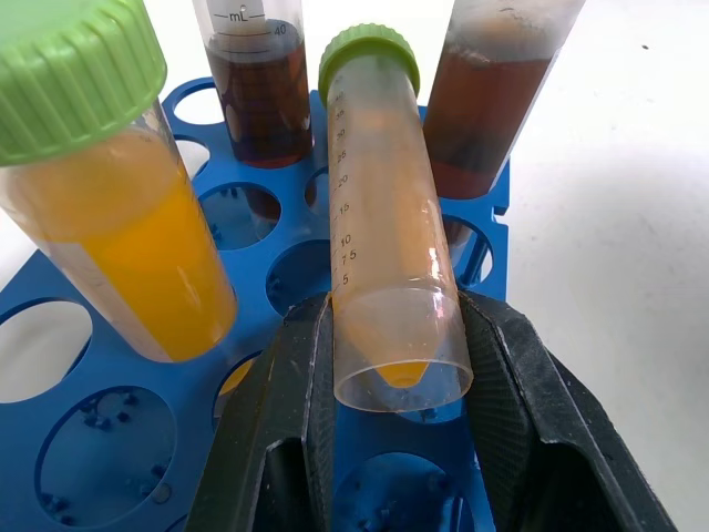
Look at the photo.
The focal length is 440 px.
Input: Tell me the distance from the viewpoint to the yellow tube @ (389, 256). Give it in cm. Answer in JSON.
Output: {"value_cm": 9.1}
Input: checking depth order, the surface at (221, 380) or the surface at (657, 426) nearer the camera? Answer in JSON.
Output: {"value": "surface at (221, 380)"}
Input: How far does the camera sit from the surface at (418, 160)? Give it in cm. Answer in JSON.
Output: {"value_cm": 11.2}
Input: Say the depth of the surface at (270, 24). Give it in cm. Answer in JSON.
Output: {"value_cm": 12.0}
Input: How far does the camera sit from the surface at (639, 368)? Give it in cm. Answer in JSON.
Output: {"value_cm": 15.3}
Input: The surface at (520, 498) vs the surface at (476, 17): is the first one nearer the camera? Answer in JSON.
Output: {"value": true}
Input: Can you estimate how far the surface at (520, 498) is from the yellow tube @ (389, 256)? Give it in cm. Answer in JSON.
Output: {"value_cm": 4.8}
